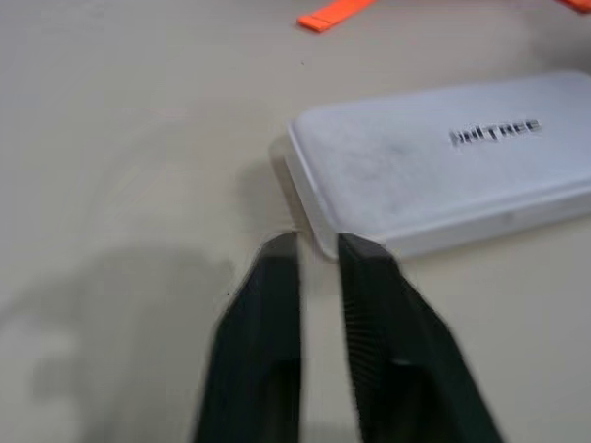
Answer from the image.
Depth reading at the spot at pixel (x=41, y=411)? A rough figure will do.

5 inches

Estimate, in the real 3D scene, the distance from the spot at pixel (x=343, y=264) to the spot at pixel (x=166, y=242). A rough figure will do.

5 inches

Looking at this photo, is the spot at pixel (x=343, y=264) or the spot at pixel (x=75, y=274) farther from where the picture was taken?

The spot at pixel (x=75, y=274)

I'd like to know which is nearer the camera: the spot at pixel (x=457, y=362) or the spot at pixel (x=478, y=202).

The spot at pixel (x=457, y=362)

